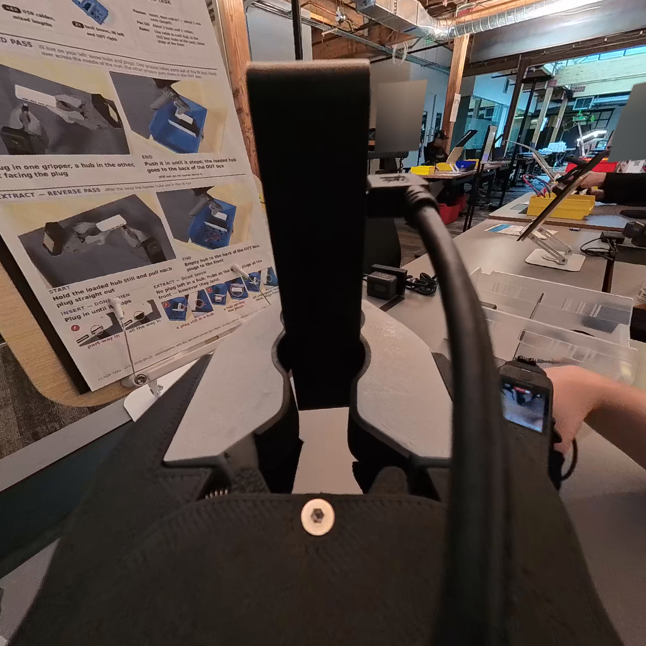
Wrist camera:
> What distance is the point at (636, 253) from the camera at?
Roughly 1112 millimeters.
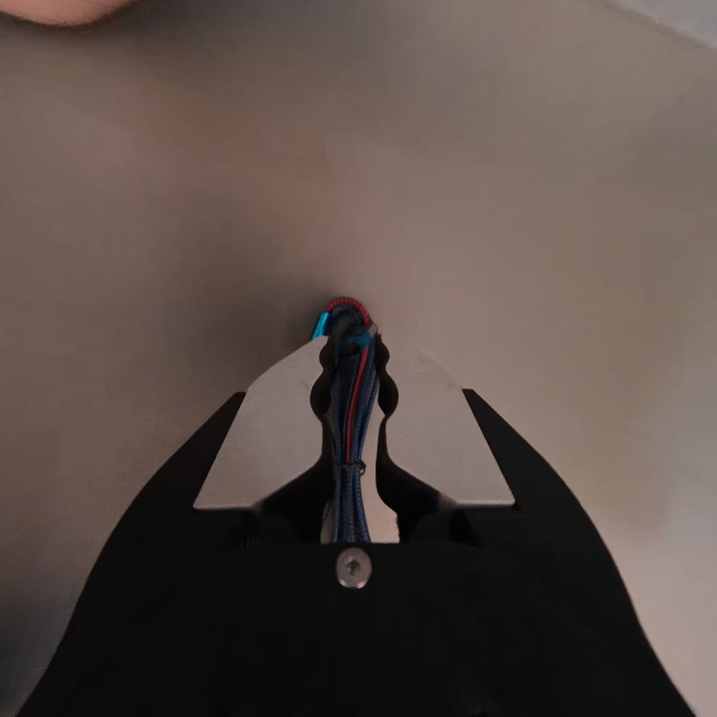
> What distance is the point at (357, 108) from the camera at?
Roughly 192 millimeters.
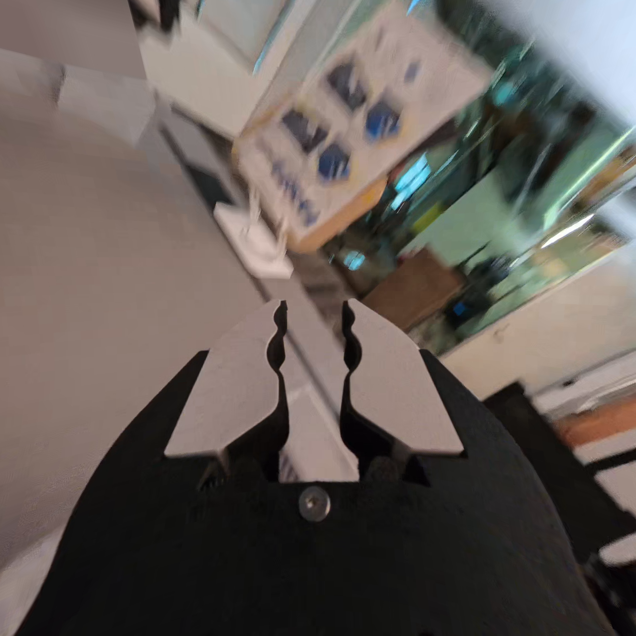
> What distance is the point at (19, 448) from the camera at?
Roughly 228 millimeters.
